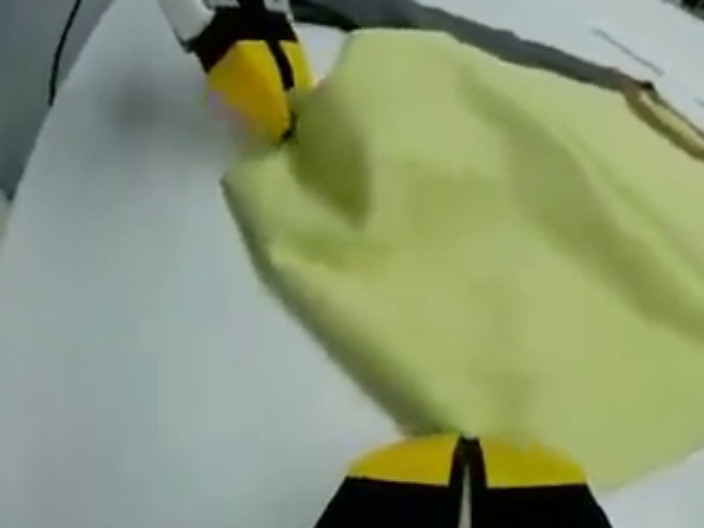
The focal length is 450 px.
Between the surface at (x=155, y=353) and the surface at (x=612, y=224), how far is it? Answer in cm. ~18.5 cm
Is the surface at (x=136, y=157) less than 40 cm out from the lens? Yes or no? Yes
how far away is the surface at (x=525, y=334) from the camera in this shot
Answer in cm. ~14.4 cm
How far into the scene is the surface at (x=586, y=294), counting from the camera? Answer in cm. ~15.7 cm
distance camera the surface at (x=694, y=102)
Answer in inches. ~12.4 in
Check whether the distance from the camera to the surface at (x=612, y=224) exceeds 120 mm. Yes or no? Yes
